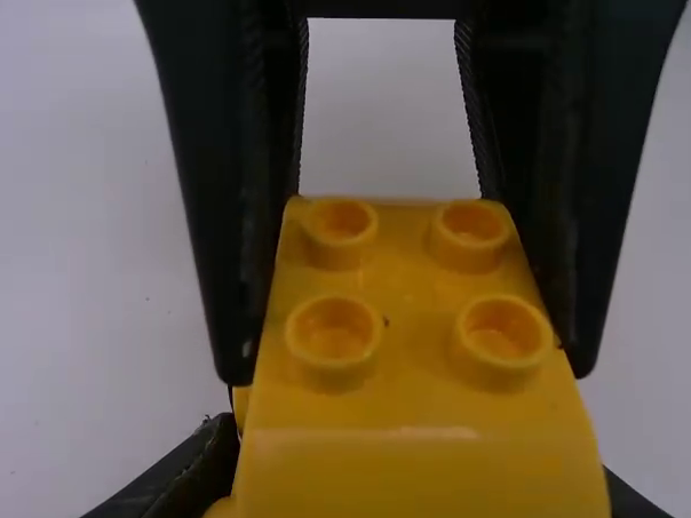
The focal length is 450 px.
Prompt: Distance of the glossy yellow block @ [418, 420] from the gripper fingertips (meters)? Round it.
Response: 0.05m in a straight line.

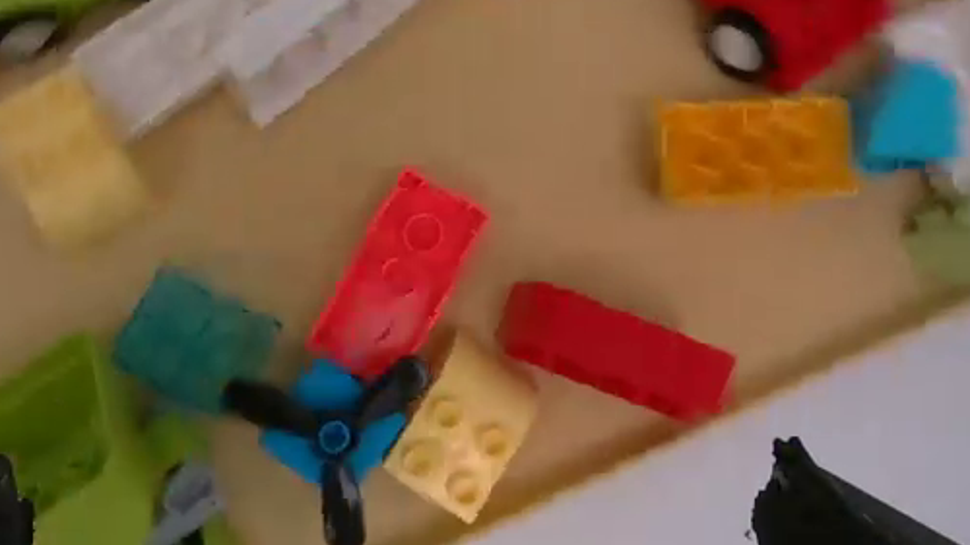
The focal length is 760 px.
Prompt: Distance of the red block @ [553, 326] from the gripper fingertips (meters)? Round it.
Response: 0.14m in a straight line.

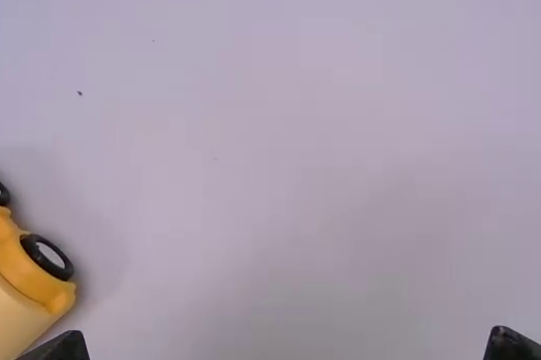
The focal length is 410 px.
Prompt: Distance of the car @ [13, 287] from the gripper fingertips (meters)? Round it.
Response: 0.13m in a straight line.

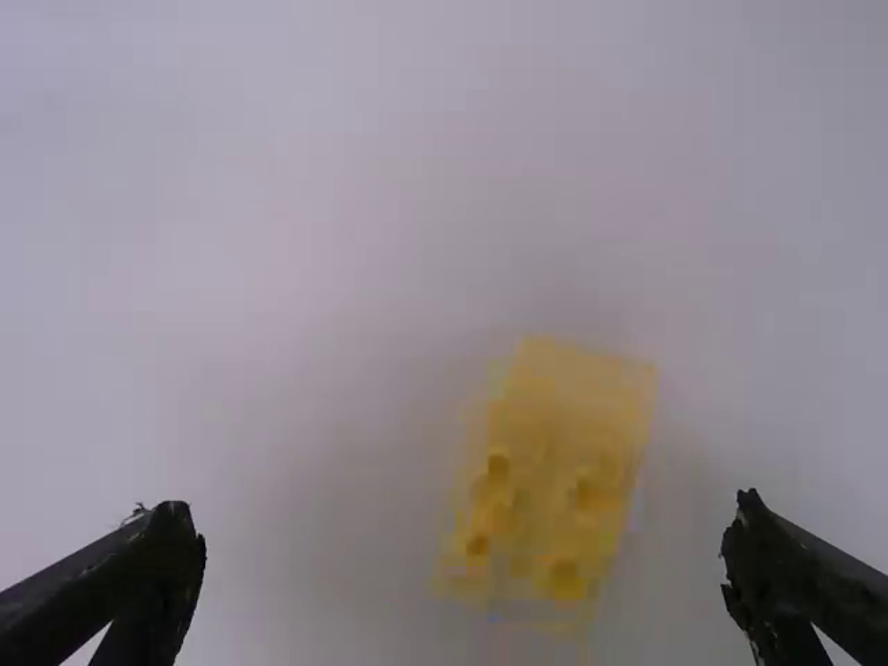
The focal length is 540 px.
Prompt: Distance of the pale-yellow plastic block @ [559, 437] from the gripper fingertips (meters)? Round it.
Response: 0.04m in a straight line.

